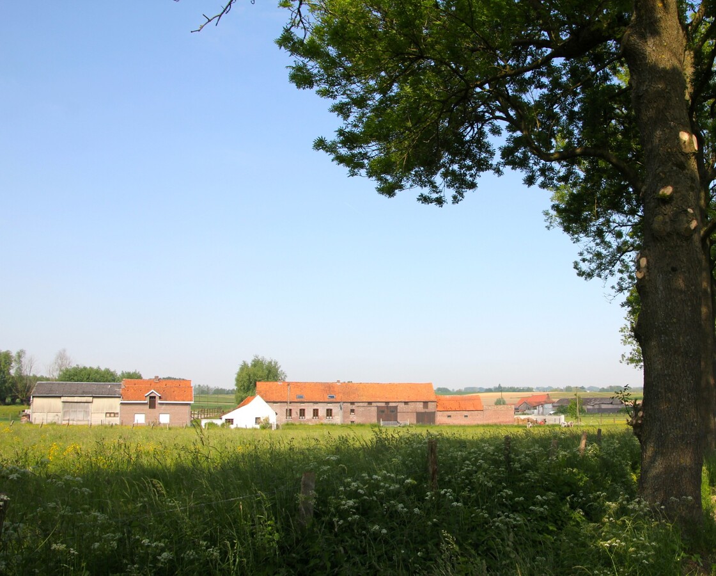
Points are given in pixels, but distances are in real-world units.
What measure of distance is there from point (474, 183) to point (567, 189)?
25.5ft

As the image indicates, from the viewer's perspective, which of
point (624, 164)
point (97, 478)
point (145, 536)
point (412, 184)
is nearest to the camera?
point (145, 536)

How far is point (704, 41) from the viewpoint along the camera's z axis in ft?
38.8

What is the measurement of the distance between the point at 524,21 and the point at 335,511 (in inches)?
322

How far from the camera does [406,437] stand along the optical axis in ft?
38.5

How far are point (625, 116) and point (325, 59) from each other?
7.49 meters

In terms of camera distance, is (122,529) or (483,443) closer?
(122,529)

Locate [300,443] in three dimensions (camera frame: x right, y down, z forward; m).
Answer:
(-1.35, 3.65, 13.88)

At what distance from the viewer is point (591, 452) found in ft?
36.6

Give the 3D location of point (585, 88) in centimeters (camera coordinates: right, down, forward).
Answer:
(474, -416, 1227)

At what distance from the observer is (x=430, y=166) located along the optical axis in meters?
11.4

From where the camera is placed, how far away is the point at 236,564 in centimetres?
547

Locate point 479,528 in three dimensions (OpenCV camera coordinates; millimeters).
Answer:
(1366, 2714, 6645)

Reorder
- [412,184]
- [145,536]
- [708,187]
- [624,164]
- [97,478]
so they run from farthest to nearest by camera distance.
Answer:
[708,187] > [412,184] > [624,164] > [97,478] > [145,536]

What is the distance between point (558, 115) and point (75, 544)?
1140 centimetres

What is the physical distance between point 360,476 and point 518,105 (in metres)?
7.43

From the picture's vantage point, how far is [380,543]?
20.4ft

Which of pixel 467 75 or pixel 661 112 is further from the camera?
pixel 467 75

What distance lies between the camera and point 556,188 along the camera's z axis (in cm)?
1602

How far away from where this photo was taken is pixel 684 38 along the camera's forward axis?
8.98 metres

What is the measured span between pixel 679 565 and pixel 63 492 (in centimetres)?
669

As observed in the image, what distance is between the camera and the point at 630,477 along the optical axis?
967 centimetres
